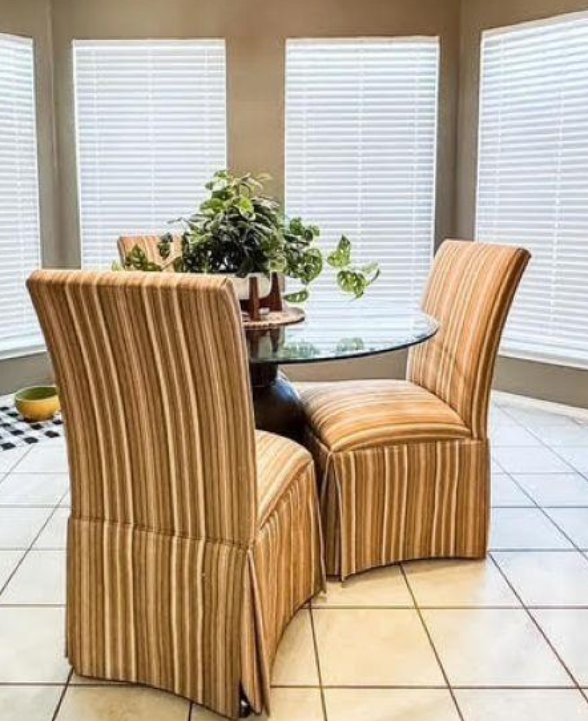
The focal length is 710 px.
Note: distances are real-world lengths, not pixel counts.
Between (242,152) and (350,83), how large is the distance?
29.2 inches

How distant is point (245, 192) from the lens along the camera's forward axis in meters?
2.36

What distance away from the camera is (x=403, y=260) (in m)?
4.29

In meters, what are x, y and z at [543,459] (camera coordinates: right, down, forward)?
(1.15, 0.45, 3.39)

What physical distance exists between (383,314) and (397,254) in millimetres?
1646

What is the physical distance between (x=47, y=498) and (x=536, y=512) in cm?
196

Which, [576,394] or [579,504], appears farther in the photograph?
[576,394]

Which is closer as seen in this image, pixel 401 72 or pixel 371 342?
pixel 371 342

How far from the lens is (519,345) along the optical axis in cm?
417

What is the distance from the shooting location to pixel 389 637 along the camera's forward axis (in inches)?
79.9

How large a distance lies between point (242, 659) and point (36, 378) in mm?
2995

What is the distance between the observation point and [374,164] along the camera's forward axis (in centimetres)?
417

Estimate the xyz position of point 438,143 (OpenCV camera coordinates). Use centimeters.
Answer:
(85, -129, 417)

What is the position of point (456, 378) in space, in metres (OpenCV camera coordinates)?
(0.55, 0.06, 2.44)

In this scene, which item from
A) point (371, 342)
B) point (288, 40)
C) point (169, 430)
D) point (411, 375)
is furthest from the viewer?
point (288, 40)

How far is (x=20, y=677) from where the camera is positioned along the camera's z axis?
1.82 meters

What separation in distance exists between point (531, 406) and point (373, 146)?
1760 mm

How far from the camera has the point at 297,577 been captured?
2036 mm

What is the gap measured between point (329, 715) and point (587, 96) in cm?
329

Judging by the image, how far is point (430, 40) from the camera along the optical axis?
13.2ft

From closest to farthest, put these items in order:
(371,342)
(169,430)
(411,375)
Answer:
(169,430), (371,342), (411,375)

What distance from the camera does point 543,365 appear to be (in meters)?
4.10
